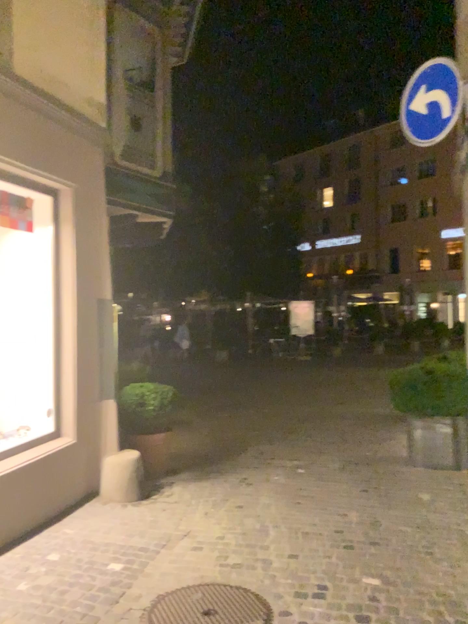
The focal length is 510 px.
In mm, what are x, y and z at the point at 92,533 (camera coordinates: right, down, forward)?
(-1086, 1770, 3975)

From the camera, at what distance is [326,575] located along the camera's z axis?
10.7 ft

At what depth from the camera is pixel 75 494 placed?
4.53 metres

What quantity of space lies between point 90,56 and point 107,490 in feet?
13.0

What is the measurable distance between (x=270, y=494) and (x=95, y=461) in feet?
5.53

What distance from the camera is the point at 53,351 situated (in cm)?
470

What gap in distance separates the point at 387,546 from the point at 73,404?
2.86 m

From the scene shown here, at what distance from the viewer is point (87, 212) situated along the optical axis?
4723mm

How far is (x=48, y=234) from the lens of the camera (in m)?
4.68

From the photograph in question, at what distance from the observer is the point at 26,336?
15.5 ft

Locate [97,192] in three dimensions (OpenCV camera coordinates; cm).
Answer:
(-127, -105, 480)

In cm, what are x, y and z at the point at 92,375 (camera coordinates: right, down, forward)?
(-133, 66, 486)

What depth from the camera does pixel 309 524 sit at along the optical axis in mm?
4121

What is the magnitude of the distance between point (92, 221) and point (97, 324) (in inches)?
38.2

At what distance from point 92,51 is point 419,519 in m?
4.96

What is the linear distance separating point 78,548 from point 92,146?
11.0 ft

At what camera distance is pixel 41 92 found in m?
4.02

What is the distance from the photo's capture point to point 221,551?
3686 mm
